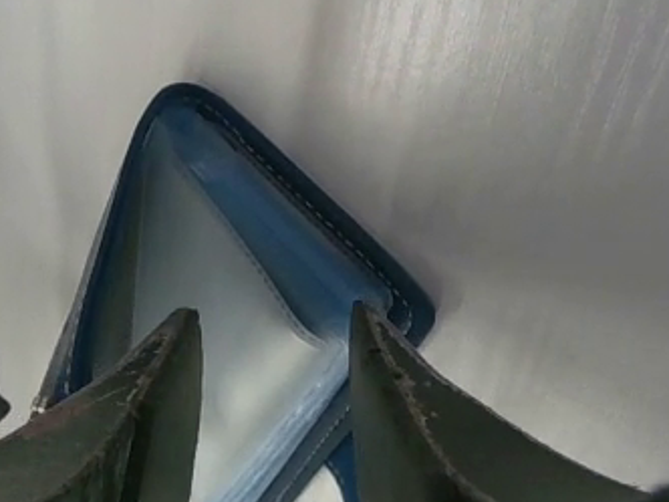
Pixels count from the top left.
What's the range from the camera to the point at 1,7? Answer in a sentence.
The depth is 21.4 cm.

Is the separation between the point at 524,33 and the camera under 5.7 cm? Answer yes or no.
no

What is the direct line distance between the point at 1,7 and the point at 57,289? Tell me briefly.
Approximately 9.1 cm.

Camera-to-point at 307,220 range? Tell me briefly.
Approximately 15.6 cm.

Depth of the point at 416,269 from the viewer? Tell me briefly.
Approximately 15.7 cm.

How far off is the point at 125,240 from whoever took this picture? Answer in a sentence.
I'd estimate 18.0 cm.

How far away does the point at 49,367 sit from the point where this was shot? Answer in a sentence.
I'd say 26.0 cm.

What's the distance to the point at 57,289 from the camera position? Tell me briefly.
Close to 25.4 cm.

